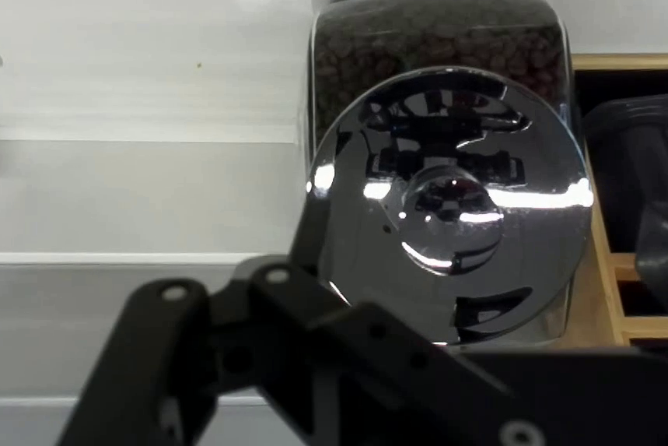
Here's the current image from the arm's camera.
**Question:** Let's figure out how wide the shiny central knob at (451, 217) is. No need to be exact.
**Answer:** 5 centimeters

